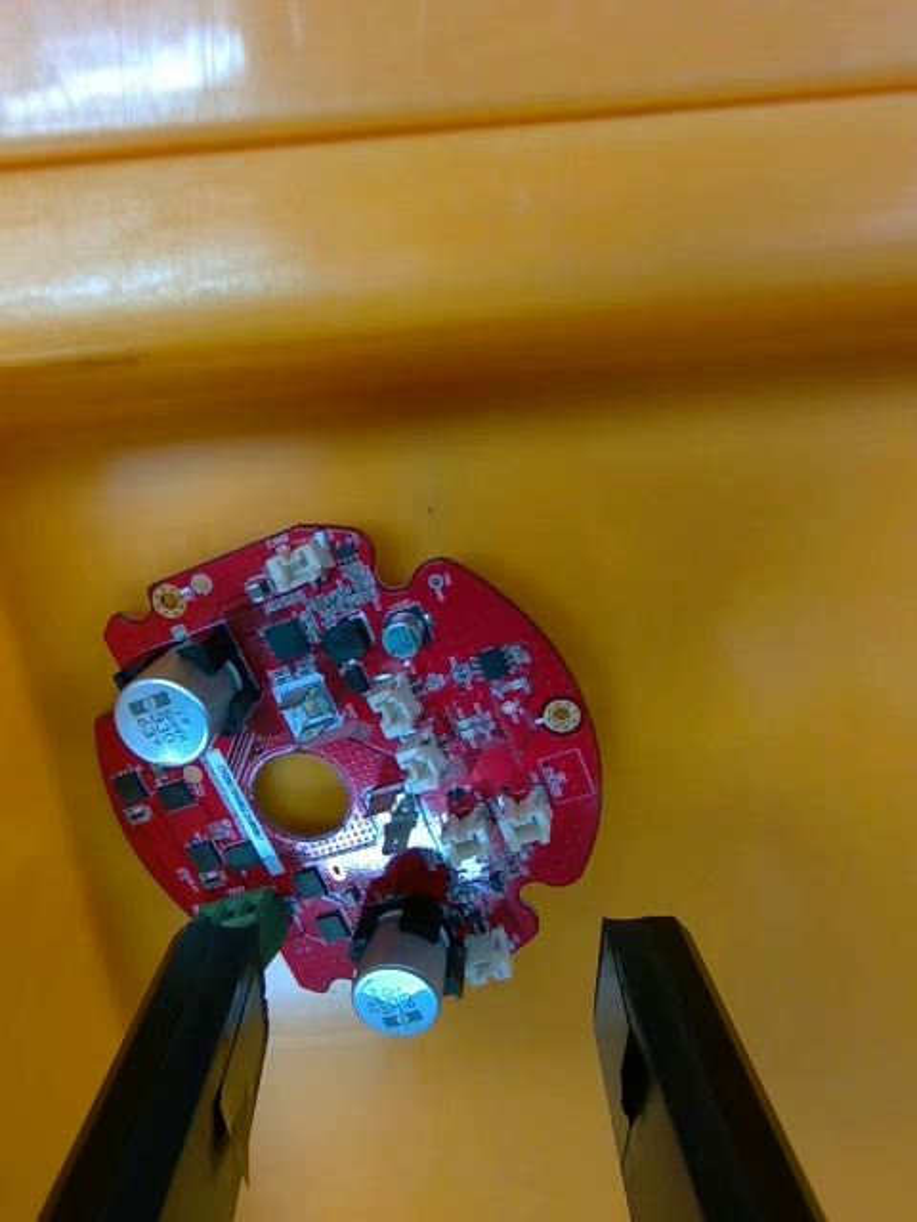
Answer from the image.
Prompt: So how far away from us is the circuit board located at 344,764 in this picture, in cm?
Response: I'd estimate 13.3cm.

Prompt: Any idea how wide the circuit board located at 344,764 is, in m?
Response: I'd estimate 0.093m.

